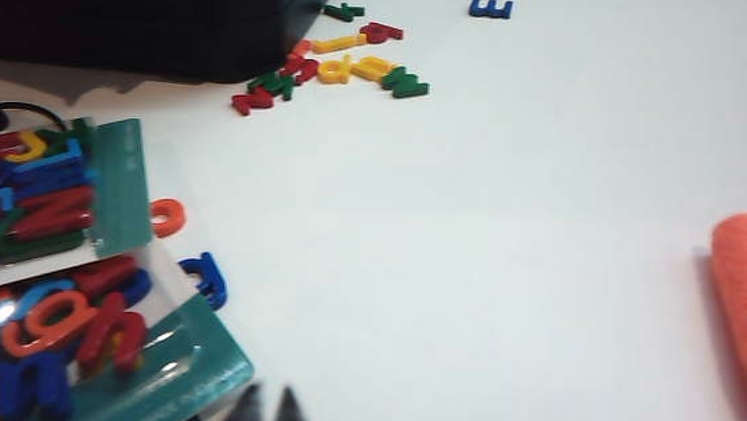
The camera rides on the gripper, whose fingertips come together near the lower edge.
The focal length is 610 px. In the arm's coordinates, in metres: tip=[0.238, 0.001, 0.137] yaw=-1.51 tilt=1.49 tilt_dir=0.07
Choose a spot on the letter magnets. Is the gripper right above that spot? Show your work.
Letter magnets: pixel (339, 66)
Spot straight below the gripper: below the image
Error right in the image ≈ 0.004 m
Error up in the image ≈ 0.341 m
Image right, in the arm's axes = (cos(yaw), sin(yaw)) = (cos(-1.51), sin(-1.51)) = (0.061, -0.998)
Image up, in the arm's axes = (-sin(yaw), cos(yaw)) = (0.998, 0.061)
Move = error right · image right + error up · image up = 0.004 · (0.061, -0.998) + 0.341 · (0.998, 0.061) = (0.341, 0.017) m
Target = tip + move = (0.238, 0.001) + (0.341, 0.017) = (0.579, 0.018) m
Distance to move = √(0.341² + 0.017²) = 0.341 m
Lined up (within 0.02 m)? 0.341 ≥ 0.02, so no
